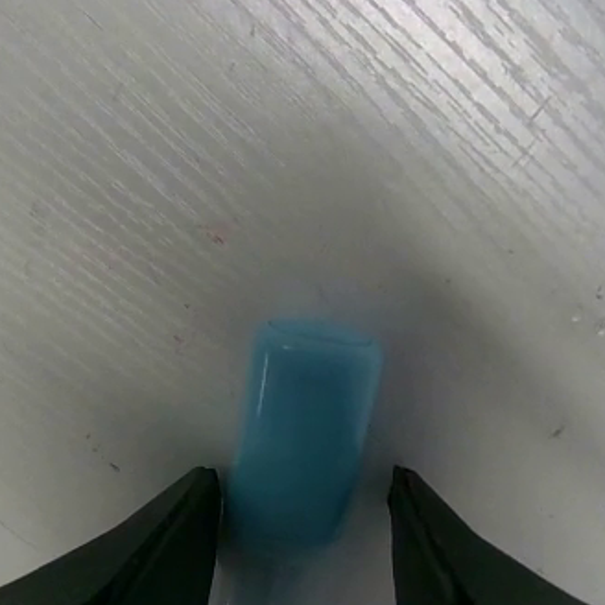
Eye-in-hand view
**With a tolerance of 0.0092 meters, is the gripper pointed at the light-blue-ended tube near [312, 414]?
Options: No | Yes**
No

